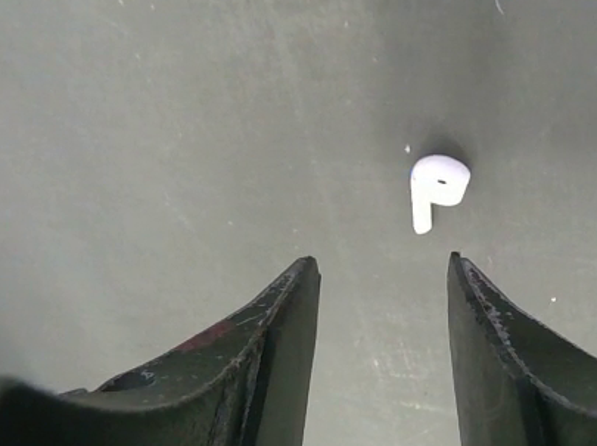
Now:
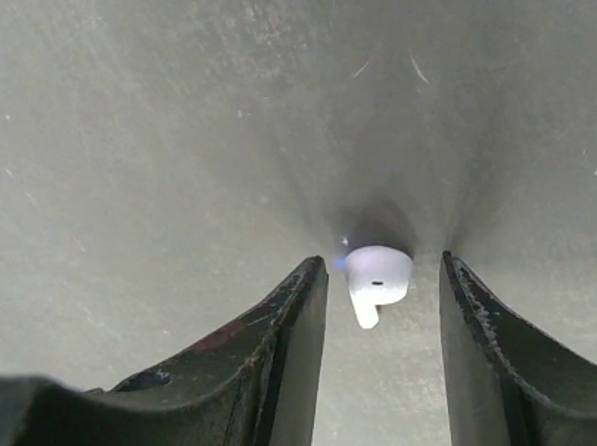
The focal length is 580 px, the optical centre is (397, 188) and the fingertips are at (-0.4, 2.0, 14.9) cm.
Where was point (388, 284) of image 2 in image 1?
[449, 185]
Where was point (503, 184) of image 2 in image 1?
[549, 109]
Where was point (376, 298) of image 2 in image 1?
[438, 197]
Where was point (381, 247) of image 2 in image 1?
[443, 157]
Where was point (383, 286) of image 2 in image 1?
[445, 186]
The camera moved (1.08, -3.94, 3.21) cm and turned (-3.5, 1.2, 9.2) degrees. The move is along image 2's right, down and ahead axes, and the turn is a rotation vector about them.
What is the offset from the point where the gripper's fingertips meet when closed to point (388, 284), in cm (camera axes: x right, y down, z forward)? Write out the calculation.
In image 1: (449, 185)
Lens distortion: small
Corrected for the turn = (449, 185) rotated by (3.5, -1.2, -9.2) degrees = (433, 142)
Parallax in y = 142 - 284 = -142 px
Pixels from centre = 142 - 188 = -46 px
Depth = (focal length * move down - pixels from centre * move ahead) / parallax = (580 * (-3.94) - (-46) * 3.21) / (-142) = (-2285.2 - (-147.66)) / (-142) = -2137.54 / (-142) = 15.1 cm
Right of the camera = (x - centre x) * depth / focal length = (388 - 397) * 15.1 / 580 = -0.2 cm
Down from the camera = (y - centre y) * depth / focal length = (284 - 188) * 15.1 / 580 = 2.5 cm
From the fingertips = (right, down, depth) - fingertips = (-0.2, 2.5, 15.1) - (-0.4, 2.0, 14.9) = (0.2, 0.5, 0.2) cm
Between the fingers? yes
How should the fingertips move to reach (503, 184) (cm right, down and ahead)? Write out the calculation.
In image 1: (549, 109)
Lens distortion: small
Corrected for the turn = (549, 109) rotated by (3.5, -1.2, -9.2) degrees = (520, 51)
Parallax in y = 51 - 184 = -133 px
Pixels from centre = 51 - 188 = -137 px
Depth = (focal length * move down - pixels from centre * move ahead) / parallax = (580 * (-3.94) - (-137) * 3.21) / (-133) = (-2285.2 - (-439.77)) / (-133) = -1845.43 / (-133) = 13.9 cm
Right of the camera = (x - centre x) * depth / focal length = (503 - 397) * 13.9 / 580 = 2.5 cm
Down from the camera = (y - centre y) * depth / focal length = (184 - 188) * 13.9 / 580 = -0.1 cm
From the fingertips = (right, down, depth) - fingertips = (2.5, -0.1, 13.9) - (-0.4, 2.0, 14.9) = (2.9, -2.1, -1.0) cm
Between the fingers? no
